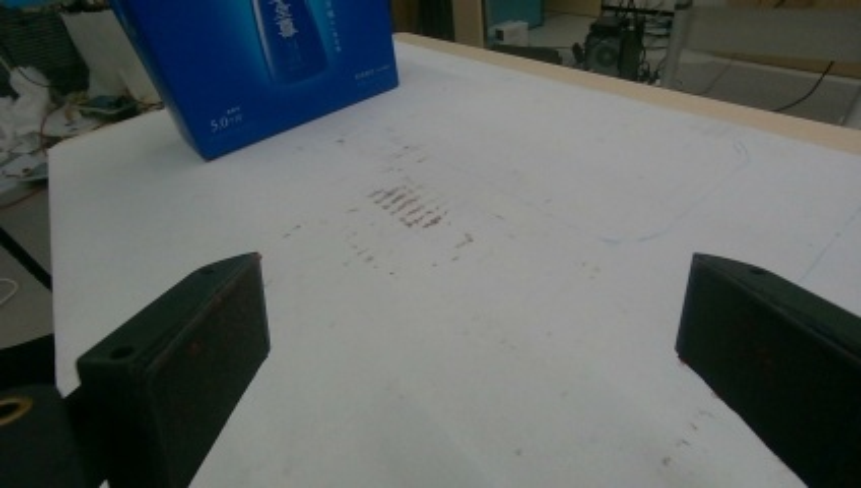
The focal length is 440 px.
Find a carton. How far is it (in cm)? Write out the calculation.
Location: (265, 62)
Endpoints: (153, 81), (399, 81)
Size in the image = 399 − 153 = 246 px
Physical size ≈ 29.0 cm
Distance from the camera = focal length × physical size / size in the image = 440 × 29.0 / 246 = 51.9 cm
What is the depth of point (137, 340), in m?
0.063
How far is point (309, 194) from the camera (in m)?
0.423
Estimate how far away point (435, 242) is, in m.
0.338
